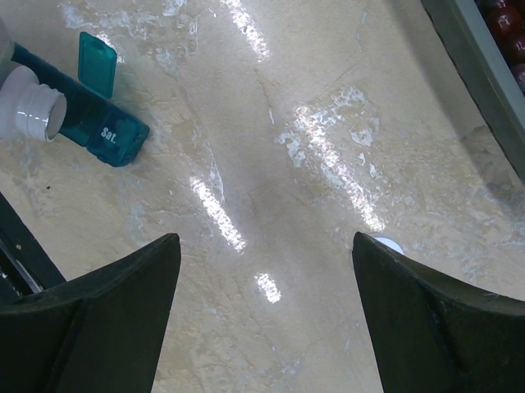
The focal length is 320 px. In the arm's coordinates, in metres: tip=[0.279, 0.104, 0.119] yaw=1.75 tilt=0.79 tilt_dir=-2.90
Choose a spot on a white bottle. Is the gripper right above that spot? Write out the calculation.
White bottle: pixel (34, 108)
Going straight down, the gripper lands at: (275, 212)
Error right in the picture: about -0.148 m
Error up in the picture: about 0.071 m
Picture right, in the arm's axes = (cos(yaw), sin(yaw)) = (cos(1.75), sin(1.75)) = (-0.178, 0.984)
Picture up, in the arm's axes = (-sin(yaw), cos(yaw)) = (-0.984, -0.178)
Move = error right * picture right + error up * picture up = -0.148 * (-0.178, 0.984) + 0.071 * (-0.984, -0.178) = (-0.044, -0.158) m
Target = tip + move = (0.279, 0.104) + (-0.044, -0.158) = (0.235, -0.054) m
Distance to move = sqrt((-0.044)^2 + (-0.158)^2) = 0.164 m
Lined up (within 0.02 m)? 0.164 >= 0.02, so no
